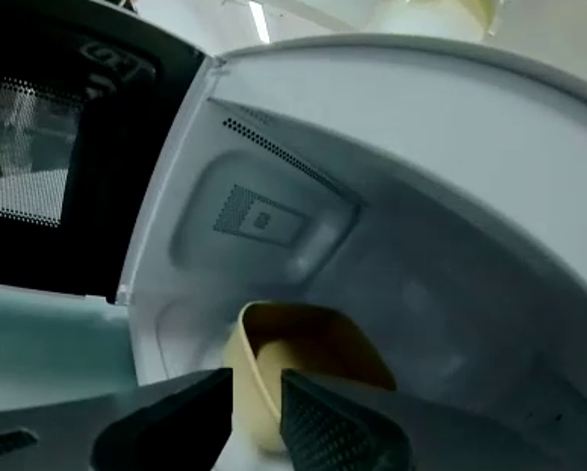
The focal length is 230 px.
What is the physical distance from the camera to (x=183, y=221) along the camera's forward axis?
179 mm

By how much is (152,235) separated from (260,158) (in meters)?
0.115

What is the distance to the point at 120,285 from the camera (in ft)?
0.597

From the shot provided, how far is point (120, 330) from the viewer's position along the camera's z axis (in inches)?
7.85

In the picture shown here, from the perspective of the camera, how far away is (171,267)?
19.3 cm

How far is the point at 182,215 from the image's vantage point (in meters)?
0.173

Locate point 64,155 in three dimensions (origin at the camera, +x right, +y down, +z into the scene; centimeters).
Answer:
(-15.9, -6.2, 11.0)

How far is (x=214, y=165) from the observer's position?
171mm

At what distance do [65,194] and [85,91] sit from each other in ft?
0.262

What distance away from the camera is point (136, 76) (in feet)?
0.367

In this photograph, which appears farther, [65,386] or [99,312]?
[99,312]

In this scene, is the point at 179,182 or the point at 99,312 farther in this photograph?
the point at 99,312

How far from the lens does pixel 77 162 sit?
11.8 centimetres

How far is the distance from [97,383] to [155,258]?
0.140 meters

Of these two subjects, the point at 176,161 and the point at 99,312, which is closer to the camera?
the point at 176,161

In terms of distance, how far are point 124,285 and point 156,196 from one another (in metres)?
0.104

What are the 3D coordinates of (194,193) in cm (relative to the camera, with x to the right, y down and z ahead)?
(-7.9, -3.5, 17.1)
